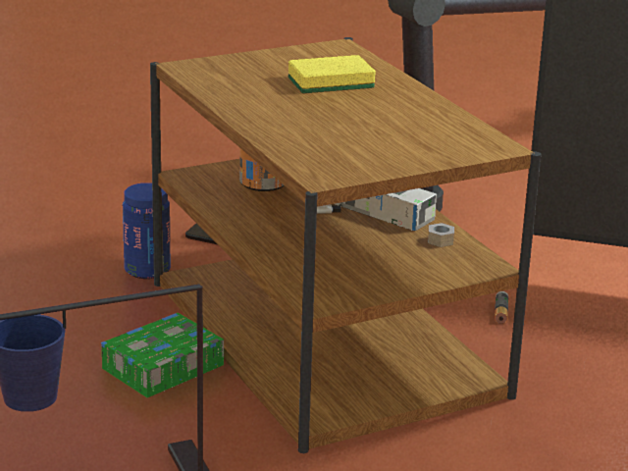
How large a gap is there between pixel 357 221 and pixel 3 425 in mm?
519

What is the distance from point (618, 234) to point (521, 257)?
36.7 centimetres

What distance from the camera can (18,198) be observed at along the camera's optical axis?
2.41 m

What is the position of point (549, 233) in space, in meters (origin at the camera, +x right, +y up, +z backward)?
(0.341, 0.004, -2.151)

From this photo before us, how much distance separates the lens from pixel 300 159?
5.632ft

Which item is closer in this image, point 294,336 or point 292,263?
point 292,263

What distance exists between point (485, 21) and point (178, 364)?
1702 mm

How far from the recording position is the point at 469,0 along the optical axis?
2.28 meters

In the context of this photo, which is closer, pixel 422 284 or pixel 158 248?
pixel 422 284

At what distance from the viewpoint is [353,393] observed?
185.9cm

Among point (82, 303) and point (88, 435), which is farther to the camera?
point (88, 435)

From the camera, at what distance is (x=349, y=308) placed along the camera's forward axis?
5.667ft

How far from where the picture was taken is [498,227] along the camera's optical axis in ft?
7.75

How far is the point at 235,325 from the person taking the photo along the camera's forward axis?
6.595ft

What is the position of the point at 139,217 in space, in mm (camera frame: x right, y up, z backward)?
(-247, 26, -2115)

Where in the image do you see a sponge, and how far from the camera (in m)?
(331, 74), 1.917 m

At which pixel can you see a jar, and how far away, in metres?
(143, 231), 2.124 metres

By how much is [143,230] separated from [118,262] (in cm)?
11.0

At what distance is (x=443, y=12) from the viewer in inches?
88.52
